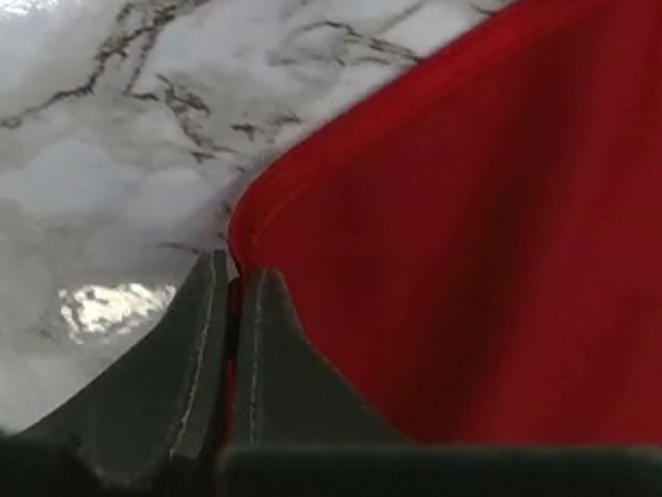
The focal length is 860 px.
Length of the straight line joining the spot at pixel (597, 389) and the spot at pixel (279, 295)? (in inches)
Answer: Roughly 3.6 in.
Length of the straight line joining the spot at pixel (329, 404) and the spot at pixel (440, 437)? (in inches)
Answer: Roughly 4.1 in.
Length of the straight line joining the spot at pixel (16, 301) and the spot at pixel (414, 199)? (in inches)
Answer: Roughly 3.2 in.
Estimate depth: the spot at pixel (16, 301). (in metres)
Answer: About 0.166 m from the camera.
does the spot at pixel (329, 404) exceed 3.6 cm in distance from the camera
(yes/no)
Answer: Yes.
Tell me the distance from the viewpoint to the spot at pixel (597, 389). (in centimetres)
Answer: Roughly 18.6 cm.
